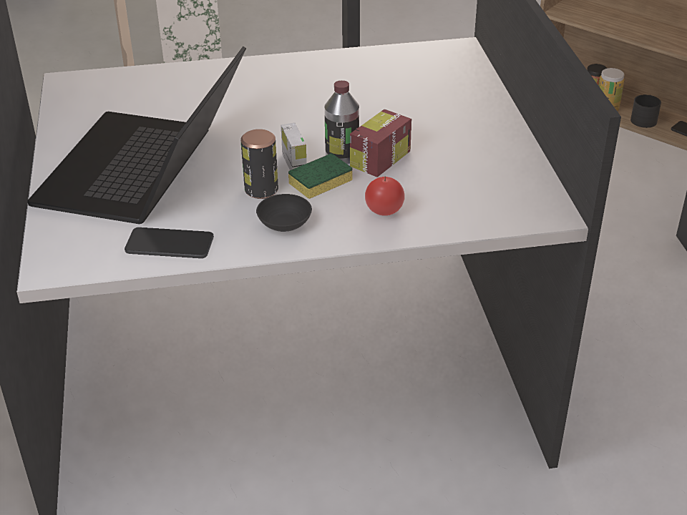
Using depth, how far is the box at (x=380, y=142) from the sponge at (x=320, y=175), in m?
Roughly 0.13 meters.
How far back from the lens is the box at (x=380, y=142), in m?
Roughly 2.03 meters.
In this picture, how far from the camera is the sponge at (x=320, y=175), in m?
Roughly 2.03 meters.
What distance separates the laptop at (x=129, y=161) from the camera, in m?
Roughly 2.11 meters.
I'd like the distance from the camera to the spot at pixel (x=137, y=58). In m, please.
Roughly 3.90 meters.
